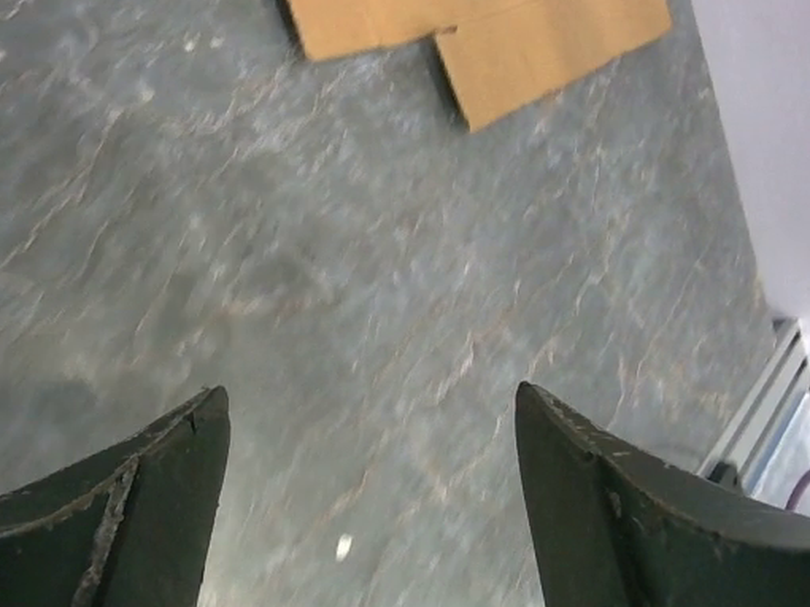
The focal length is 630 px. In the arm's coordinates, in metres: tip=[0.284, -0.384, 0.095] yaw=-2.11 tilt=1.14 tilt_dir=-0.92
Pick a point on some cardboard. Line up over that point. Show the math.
Cardboard: at (524, 16)
Spot straight below the gripper: (217, 406)
Gap right in the image ≈ 0.167 m
Gap up in the image ≈ 0.211 m
Image right, in the arm's axes = (cos(yaw), sin(yaw)) = (cos(-2.11), sin(-2.11)) = (-0.513, -0.858)
Image up, in the arm's axes = (-sin(yaw), cos(yaw)) = (0.858, -0.513)
Move = gap right * image right + gap up * image up = 0.167 * (-0.513, -0.858) + 0.211 * (0.858, -0.513) = (0.095, -0.252) m
Goal = tip + move = (0.284, -0.384) + (0.095, -0.252) = (0.379, -0.636) m
Length of the move = sqrt(0.095^2 + (-0.252)^2) = 0.269 m
Lined up before moving (within 0.02 m)? 0.269 >= 0.02, so no
